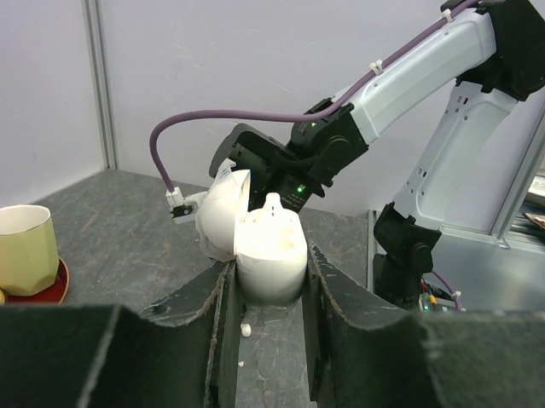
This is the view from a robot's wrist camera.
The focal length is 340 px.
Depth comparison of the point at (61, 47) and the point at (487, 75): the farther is the point at (61, 47).
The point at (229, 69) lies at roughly 77.4 centimeters from the camera.
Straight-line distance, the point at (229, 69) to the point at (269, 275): 75.4 centimeters.
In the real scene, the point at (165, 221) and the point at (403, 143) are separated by 54.7 centimeters, point to point.
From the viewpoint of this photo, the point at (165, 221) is 69.9 centimeters away.
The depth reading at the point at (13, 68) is 65.7 centimeters.
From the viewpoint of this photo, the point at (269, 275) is 10.5 centimeters away.
